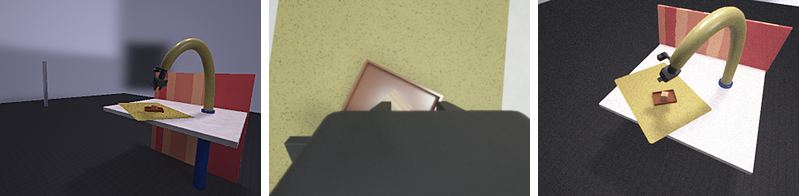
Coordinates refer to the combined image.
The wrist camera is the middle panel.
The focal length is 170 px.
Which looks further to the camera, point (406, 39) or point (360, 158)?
point (406, 39)

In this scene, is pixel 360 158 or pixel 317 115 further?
pixel 317 115

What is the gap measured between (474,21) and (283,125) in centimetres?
35.8

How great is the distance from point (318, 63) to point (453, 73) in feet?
0.73

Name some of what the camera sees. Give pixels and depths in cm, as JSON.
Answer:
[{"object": "tray", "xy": [382, 84], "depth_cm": 26.9}, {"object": "block", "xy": [397, 101], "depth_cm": 23.2}]

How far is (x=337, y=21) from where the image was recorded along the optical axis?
27.3 centimetres

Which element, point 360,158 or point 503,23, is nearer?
point 360,158

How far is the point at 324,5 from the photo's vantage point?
273 mm

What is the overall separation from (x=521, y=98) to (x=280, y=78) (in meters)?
0.40

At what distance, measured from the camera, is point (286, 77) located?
264 millimetres

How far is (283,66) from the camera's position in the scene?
0.27 m

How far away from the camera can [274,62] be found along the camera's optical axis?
10.40 inches

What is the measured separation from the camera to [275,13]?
0.27 m

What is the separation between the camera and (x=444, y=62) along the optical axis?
11.00 inches

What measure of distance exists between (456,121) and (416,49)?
0.780 feet

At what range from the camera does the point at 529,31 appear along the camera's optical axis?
0.954ft

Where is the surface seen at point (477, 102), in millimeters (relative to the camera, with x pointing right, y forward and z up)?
(131, 279, -7)

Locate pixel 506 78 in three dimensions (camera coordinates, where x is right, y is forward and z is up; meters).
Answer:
(0.184, 0.285, 0.033)
